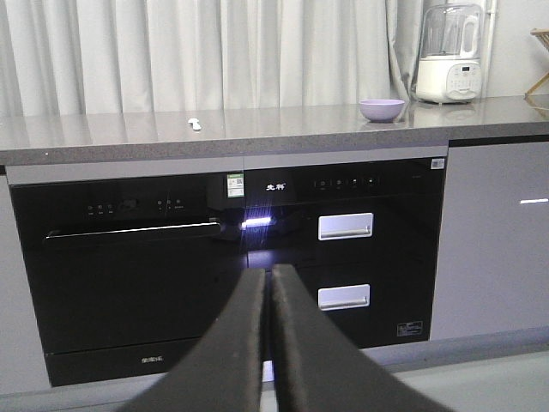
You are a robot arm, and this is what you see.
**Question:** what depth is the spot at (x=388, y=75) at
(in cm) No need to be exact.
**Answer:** Estimated at 174 centimeters.

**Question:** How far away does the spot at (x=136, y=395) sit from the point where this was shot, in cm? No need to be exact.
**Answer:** 126 centimeters, roughly.

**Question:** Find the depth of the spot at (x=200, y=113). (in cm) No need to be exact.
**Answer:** Its depth is about 154 centimeters.

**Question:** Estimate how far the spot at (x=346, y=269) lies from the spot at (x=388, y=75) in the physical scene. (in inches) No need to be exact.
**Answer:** 35 inches

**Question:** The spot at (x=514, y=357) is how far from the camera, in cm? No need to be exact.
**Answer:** Close to 146 centimeters.

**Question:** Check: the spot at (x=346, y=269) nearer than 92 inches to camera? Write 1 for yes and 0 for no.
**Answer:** 1

